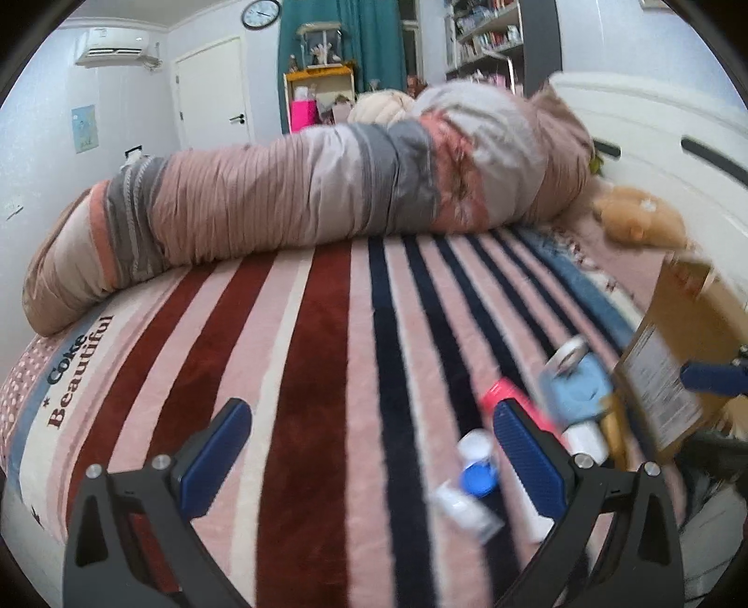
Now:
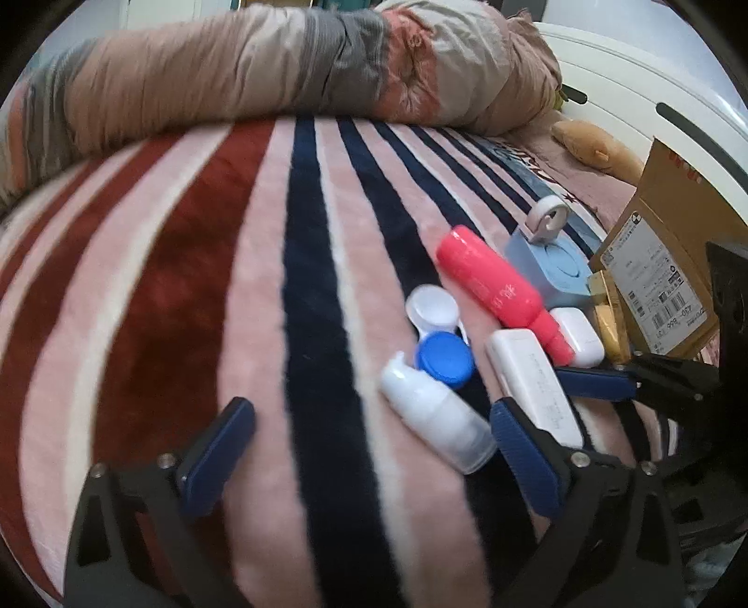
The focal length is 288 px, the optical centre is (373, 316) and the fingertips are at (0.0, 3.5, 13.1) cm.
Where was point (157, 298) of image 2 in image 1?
[293, 438]
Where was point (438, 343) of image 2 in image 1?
[474, 471]
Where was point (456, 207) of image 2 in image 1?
[502, 346]
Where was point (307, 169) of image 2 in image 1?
[386, 315]
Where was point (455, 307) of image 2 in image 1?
[488, 445]
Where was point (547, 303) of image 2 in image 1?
[565, 424]
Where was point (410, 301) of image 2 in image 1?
[459, 444]
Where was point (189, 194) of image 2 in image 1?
[297, 345]
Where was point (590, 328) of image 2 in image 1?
[598, 437]
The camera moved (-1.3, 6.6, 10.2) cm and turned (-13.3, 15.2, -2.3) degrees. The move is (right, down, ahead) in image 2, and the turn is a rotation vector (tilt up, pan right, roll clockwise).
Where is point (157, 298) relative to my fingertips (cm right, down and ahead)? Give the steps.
Same point in image 1: (293, 438)
Lens distortion: too large to triangulate
Depth ≈ 13.6 cm
Right of the camera ≈ -12.9 cm
Down from the camera ≈ -1.1 cm
From the fingertips = (right, down, depth) - fingertips = (-12.9, -1.1, 13.6) - (0.0, 3.5, 13.1) = (-12.9, -4.6, 0.5) cm
Would closing now pinch that exact spot? no
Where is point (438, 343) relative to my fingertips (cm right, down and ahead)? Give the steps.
Same point in image 1: (474, 471)
Lens distortion: too large to triangulate
Depth ≈ 14.2 cm
Right of the camera = (x - centre x) * depth / focal length = (438 - 373) * 14.2 / 288 = 3.2 cm
Down from the camera = (y - centre y) * depth / focal length = (343 - 316) * 14.2 / 288 = 1.3 cm
From the fingertips = (right, down, depth) - fingertips = (3.2, 1.3, 14.2) - (0.0, 3.5, 13.1) = (3.2, -2.2, 1.1) cm
Would closing now pinch that exact spot? no
